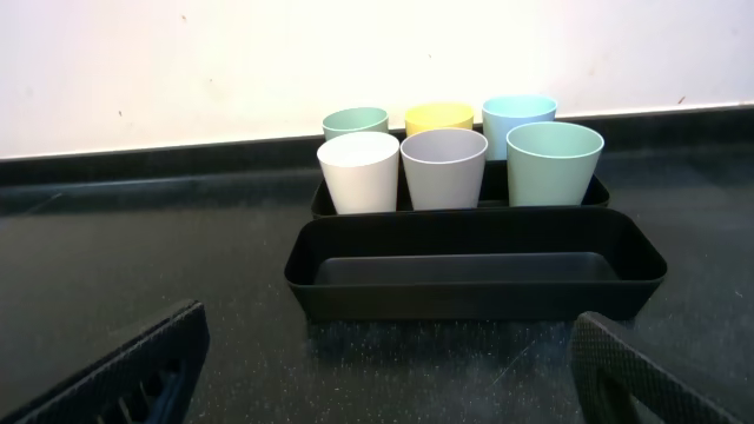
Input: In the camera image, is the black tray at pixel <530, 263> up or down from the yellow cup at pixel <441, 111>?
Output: Down
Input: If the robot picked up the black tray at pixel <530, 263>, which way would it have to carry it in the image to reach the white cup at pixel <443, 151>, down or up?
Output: Up
